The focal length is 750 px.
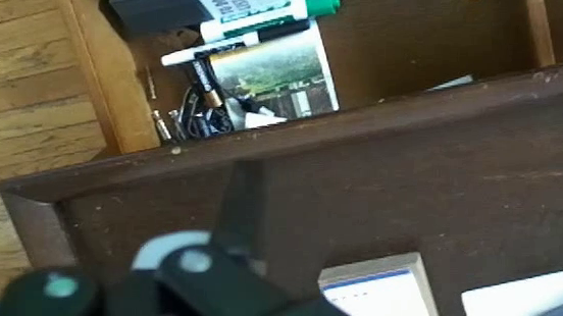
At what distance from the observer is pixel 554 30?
1.933 ft

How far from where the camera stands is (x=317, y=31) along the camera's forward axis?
634mm

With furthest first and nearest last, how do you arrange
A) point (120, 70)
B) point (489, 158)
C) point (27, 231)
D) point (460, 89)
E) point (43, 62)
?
point (43, 62) > point (120, 70) > point (27, 231) > point (489, 158) > point (460, 89)

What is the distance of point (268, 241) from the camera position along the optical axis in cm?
60.6

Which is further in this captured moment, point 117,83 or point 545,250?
point 117,83

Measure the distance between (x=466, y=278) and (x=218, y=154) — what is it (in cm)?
21.3

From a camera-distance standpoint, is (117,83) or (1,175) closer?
(117,83)

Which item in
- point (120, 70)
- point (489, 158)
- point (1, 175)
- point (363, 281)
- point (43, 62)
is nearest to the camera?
point (489, 158)

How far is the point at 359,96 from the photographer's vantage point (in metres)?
0.65

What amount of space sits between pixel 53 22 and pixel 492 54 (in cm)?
91.4

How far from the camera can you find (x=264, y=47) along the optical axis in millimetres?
649

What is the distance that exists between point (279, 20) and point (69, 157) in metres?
0.87

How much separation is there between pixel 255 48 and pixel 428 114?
19.7cm

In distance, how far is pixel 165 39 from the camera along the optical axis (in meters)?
0.67

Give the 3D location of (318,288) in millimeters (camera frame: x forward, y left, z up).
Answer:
(612, -31, -105)

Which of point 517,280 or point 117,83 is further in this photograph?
point 117,83

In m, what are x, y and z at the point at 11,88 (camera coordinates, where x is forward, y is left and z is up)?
(1.380, 0.486, 0.128)

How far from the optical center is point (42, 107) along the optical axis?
4.520ft

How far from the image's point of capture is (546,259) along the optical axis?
1.833ft

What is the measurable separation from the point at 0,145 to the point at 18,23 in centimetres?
24.2

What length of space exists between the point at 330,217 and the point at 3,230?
108.4 centimetres

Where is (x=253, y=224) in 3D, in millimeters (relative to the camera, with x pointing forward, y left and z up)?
(133, 5, -12)

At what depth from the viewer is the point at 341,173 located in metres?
0.57
